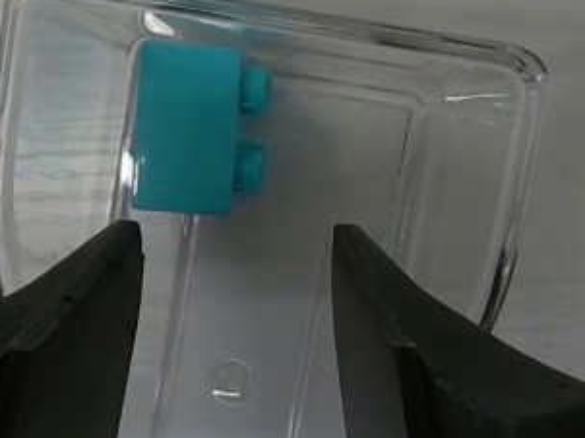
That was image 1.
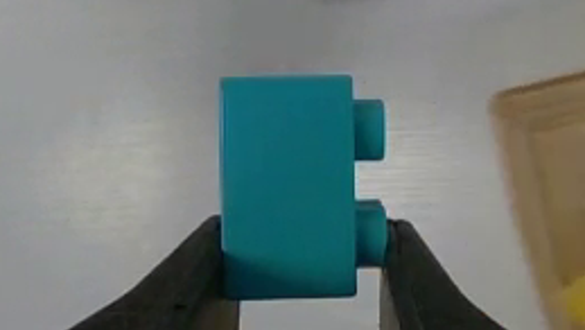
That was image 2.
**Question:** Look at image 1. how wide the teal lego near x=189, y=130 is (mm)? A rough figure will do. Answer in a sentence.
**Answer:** The span of the teal lego near x=189, y=130 from edge to edge is 21 millimeters.

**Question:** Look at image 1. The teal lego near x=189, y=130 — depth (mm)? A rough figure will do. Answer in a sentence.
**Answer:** From the lens, the teal lego near x=189, y=130 is about 147 millimeters away.

